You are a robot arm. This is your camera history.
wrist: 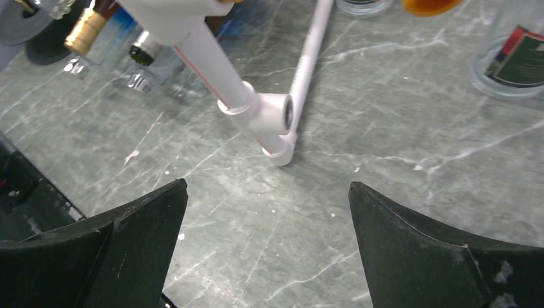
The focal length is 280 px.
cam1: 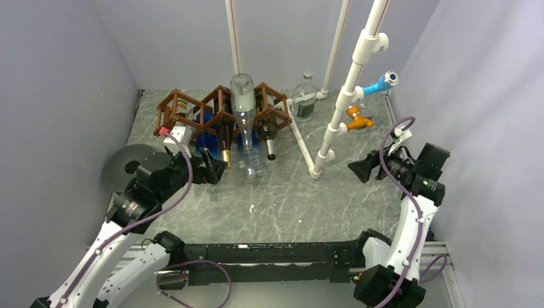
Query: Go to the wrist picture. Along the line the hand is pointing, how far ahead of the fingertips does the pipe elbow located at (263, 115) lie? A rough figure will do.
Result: About 100 mm, forward only.
